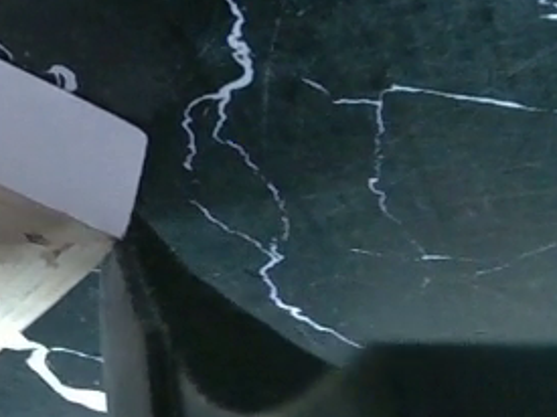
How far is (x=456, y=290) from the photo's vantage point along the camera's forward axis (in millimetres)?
163

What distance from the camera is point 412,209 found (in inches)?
5.70

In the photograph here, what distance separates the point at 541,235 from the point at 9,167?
82mm

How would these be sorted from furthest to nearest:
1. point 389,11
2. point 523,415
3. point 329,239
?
point 329,239, point 389,11, point 523,415

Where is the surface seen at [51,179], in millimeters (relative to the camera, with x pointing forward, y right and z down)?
(119, -31, -4)

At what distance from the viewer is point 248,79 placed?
12.3cm

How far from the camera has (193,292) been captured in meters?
0.104

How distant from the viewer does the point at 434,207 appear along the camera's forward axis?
0.474ft

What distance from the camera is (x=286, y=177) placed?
141 mm

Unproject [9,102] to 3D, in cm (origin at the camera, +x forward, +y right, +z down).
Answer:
(11.9, -3.8, -1.5)

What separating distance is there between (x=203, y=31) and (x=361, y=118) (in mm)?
26

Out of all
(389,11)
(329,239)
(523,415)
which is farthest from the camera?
(329,239)

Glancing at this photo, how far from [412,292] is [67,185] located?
6.9cm

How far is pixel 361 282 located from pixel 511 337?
3.0 centimetres

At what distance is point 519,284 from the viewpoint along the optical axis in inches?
6.30

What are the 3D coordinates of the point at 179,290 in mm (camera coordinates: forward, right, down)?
(104, -12, 10)

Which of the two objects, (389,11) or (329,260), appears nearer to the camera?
(389,11)

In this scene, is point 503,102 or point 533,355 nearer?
point 533,355

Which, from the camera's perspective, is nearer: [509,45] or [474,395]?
[474,395]

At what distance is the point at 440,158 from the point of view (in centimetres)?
13.5

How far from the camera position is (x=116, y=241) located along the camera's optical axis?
12.1 cm

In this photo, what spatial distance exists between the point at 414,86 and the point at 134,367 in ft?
0.176

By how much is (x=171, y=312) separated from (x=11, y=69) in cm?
4.7
